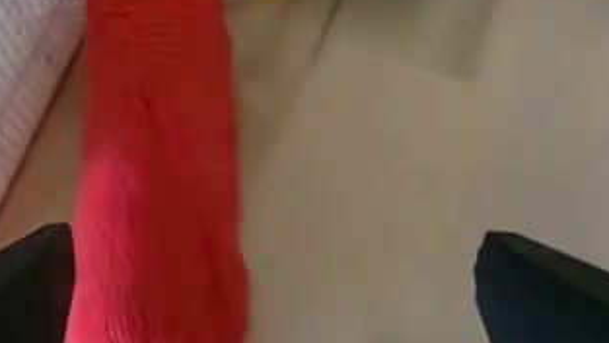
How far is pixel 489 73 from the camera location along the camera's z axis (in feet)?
0.653

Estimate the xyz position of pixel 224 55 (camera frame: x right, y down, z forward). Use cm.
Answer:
(-2.1, -3.1, 16.4)

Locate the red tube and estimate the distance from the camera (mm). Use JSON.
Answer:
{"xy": [158, 238], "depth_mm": 131}

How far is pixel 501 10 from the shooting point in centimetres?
20.9

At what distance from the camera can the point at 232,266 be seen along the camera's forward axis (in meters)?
0.137

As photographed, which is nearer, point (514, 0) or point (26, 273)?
point (26, 273)

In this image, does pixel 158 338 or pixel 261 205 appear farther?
pixel 261 205

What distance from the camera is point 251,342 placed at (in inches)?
6.38

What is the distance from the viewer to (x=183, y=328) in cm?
12.7

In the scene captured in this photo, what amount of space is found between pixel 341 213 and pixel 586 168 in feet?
0.231

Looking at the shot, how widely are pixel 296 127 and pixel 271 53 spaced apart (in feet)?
0.089

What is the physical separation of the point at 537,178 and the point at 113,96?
0.119 m

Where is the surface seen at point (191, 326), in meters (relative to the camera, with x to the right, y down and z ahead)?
(-0.023, 0.031, 0.128)

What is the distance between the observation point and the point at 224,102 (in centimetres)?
15.7

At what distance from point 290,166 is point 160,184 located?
54 mm

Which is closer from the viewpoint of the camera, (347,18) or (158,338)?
(158,338)

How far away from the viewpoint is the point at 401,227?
177 mm

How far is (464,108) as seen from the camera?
0.194m
